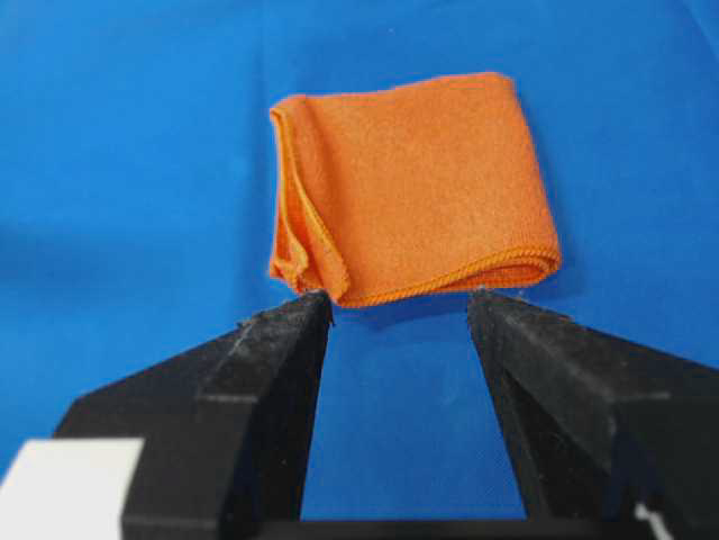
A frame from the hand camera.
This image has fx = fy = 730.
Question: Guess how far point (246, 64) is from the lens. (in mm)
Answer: About 491 mm.

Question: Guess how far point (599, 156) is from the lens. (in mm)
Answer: About 399 mm.

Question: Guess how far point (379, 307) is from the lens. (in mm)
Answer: About 362 mm.

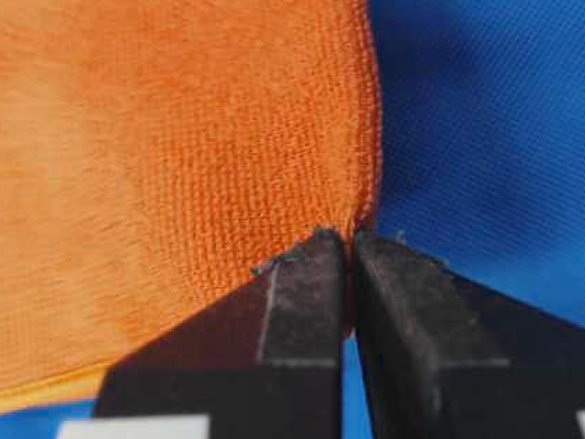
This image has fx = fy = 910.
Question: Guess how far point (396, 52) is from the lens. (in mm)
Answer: About 209 mm.

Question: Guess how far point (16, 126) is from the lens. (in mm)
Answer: About 201 mm.

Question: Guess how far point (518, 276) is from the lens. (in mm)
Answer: About 206 mm.

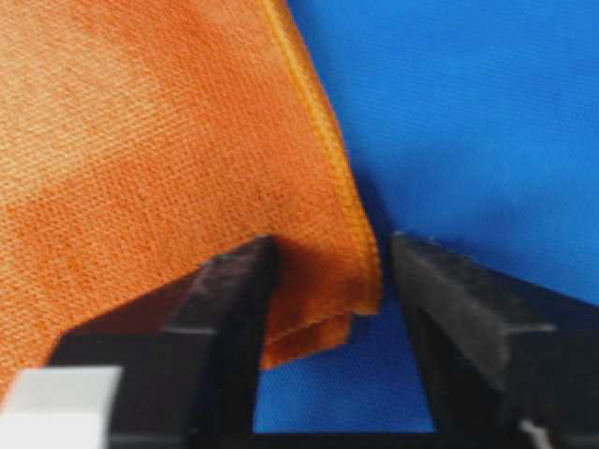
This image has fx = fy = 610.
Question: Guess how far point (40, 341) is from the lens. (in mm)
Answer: About 161 mm.

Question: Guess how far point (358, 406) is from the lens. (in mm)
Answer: About 168 mm.

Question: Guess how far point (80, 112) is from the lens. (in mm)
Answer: About 150 mm.

